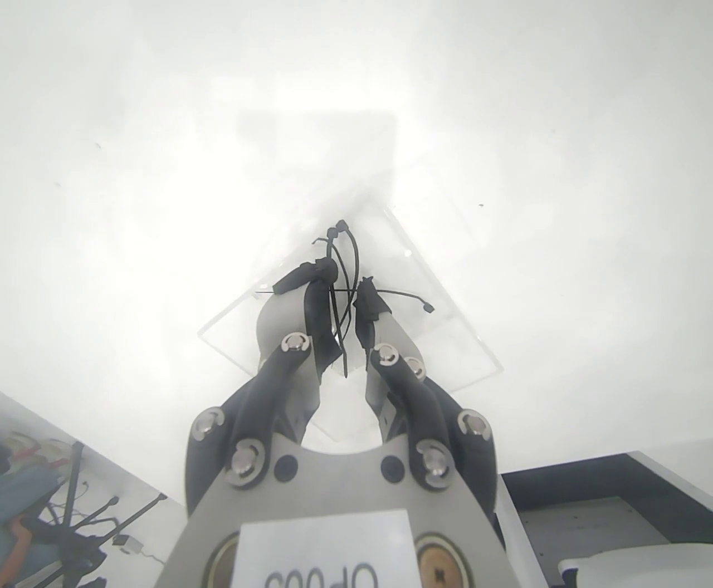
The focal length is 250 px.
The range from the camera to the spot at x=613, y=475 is 402 millimetres.
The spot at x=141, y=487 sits 1911 millimetres from the camera.
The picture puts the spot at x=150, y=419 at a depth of 210 millimetres.
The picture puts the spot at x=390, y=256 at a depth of 126 millimetres.
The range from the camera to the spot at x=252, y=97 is 100 millimetres.
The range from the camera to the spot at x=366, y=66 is 93 millimetres.
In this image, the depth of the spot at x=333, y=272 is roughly 128 millimetres.
